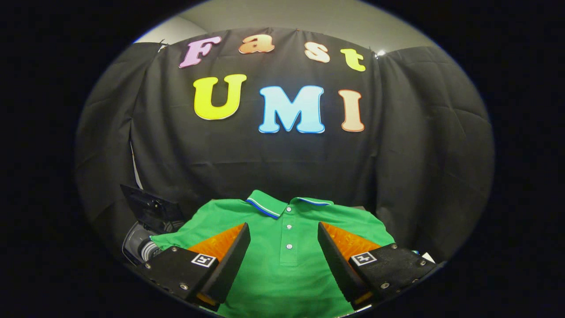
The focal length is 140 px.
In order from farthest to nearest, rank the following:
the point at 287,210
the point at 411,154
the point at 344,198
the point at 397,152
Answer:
1. the point at 344,198
2. the point at 397,152
3. the point at 411,154
4. the point at 287,210

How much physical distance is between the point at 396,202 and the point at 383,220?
0.533 ft

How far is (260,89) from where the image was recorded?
0.695 meters

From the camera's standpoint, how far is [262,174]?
0.792 m

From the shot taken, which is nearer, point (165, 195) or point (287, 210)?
point (287, 210)

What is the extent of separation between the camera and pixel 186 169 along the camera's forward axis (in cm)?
70.1

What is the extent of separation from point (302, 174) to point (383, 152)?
51.8 cm

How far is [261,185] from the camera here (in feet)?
2.635

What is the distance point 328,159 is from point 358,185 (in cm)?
29.4

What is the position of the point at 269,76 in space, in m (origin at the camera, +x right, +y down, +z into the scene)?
(-0.103, -0.576, 0.675)

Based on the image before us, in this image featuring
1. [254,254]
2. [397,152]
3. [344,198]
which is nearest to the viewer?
[254,254]

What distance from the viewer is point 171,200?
682 millimetres

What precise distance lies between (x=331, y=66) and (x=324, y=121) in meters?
0.450

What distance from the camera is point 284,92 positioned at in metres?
0.701

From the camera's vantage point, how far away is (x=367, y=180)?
0.818 metres

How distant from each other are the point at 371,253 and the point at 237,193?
0.815m

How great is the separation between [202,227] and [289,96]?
0.770 meters

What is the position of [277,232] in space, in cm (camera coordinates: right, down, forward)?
(-1.5, 12.9, 21.5)

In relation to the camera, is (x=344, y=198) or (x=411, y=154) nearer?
(x=411, y=154)

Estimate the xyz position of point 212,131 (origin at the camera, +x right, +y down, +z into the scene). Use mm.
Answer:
(-412, -212, 705)

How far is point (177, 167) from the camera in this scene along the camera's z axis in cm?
68.2

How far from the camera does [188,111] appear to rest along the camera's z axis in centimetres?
64.3

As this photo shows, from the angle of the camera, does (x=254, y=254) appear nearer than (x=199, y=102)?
Yes
